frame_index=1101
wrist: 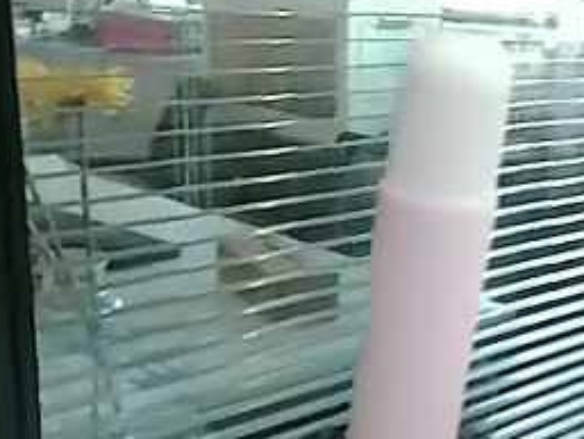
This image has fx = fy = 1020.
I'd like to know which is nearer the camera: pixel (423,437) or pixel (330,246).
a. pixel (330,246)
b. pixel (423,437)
b
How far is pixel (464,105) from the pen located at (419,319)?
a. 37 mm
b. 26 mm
b
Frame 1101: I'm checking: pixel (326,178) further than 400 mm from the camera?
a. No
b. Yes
b
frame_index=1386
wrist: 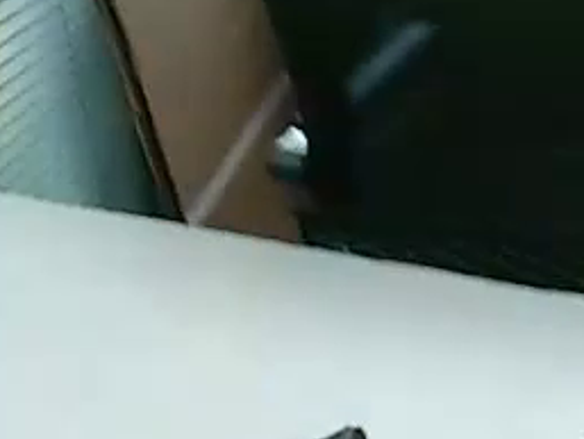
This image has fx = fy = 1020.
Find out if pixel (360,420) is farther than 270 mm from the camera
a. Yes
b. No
a
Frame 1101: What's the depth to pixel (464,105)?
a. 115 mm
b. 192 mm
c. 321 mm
a
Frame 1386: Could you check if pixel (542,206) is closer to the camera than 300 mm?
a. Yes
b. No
b
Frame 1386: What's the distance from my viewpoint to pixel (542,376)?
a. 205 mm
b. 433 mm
b
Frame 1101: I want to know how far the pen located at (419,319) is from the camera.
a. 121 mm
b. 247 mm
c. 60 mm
a
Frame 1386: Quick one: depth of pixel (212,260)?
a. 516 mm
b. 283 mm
a
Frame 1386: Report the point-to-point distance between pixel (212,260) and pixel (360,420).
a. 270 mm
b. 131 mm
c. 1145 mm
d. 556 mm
b
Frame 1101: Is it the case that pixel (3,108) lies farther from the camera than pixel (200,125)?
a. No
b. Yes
a
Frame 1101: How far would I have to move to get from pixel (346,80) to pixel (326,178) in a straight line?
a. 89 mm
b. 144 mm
a
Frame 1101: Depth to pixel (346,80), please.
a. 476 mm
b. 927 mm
b
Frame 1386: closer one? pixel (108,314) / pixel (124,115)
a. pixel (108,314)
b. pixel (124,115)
a
